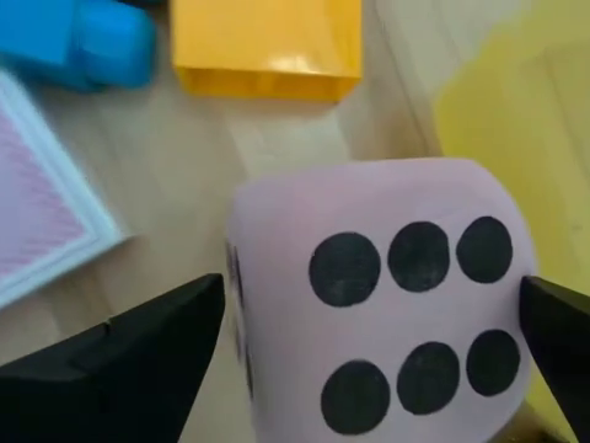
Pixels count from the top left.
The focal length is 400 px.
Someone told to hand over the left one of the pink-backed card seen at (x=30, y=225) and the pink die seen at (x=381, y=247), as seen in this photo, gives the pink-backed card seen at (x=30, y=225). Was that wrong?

No.

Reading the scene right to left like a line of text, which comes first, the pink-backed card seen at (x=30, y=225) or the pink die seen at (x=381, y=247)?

The pink die.

